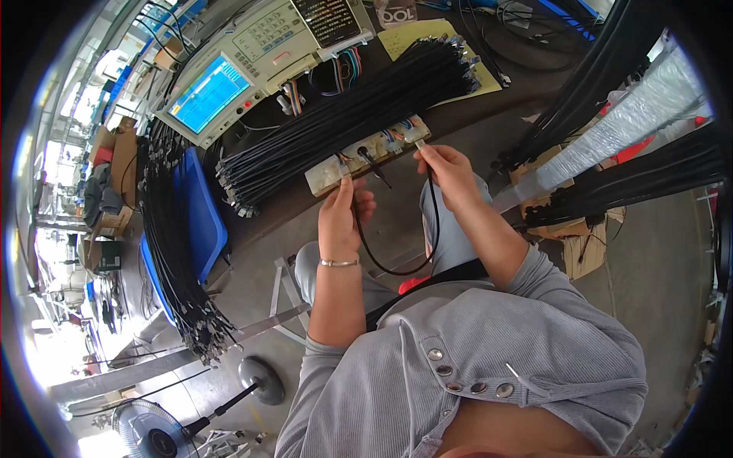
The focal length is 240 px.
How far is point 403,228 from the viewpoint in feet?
3.391

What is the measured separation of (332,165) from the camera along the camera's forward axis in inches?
15.40

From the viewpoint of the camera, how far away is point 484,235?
33.8 centimetres

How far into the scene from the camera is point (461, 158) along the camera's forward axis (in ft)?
1.112

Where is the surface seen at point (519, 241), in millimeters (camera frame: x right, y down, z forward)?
(229, 6, 317)

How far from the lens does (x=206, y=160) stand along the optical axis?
479mm

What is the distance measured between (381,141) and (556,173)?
0.299m

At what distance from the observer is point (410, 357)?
0.226m

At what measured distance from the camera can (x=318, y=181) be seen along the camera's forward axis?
39.7 centimetres

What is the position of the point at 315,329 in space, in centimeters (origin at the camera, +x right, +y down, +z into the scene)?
(-9.3, 14.7, 35.2)

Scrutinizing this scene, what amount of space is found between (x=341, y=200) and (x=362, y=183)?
0.186 ft

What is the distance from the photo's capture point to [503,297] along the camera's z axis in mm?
250

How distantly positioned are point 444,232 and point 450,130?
0.222 m

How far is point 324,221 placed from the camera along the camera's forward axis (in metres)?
0.359

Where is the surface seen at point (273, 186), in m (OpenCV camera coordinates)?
(-0.184, -0.095, 0.399)

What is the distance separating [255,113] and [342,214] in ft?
1.158

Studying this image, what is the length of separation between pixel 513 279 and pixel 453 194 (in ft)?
0.549
